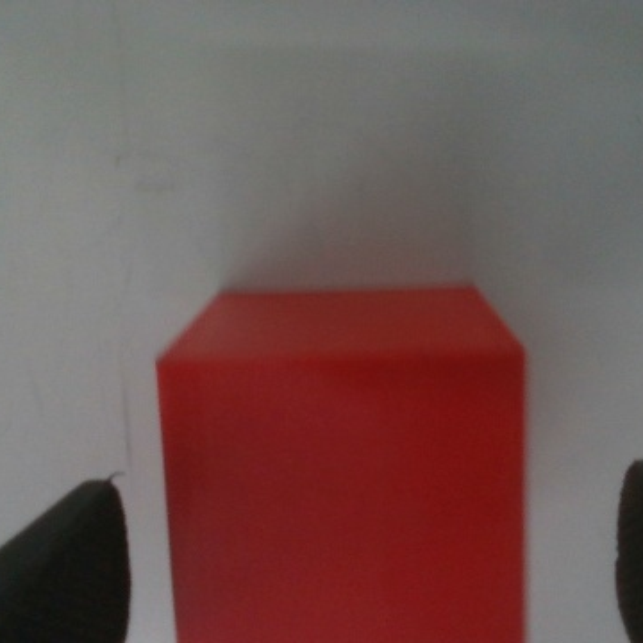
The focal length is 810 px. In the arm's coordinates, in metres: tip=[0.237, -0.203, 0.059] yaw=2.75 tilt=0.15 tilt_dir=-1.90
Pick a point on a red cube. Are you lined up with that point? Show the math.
Red cube: at (340, 467)
Where the gripper would land: (382, 519)
Error right in the picture ≈ -0.006 m
Error up in the picture ≈ 0.009 m
Picture right, in the arm's axes = (cos(yaw), sin(yaw)) = (cos(2.75), sin(2.75)) = (-0.924, 0.382)
Picture up, in the arm's axes = (-sin(yaw), cos(yaw)) = (-0.382, -0.924)
Move = error right × picture right + error up × picture up = -0.006 × (-0.924, 0.382) + 0.009 × (-0.382, -0.924) = (0.002, -0.011) m
Target = tip + move = (0.237, -0.203) + (0.002, -0.011) = (0.239, -0.214) m
Length of the move = √(0.002² + (-0.011)²) = 0.011 m
Lined up (within 0.02 m)? 0.011 < 0.02, so yes
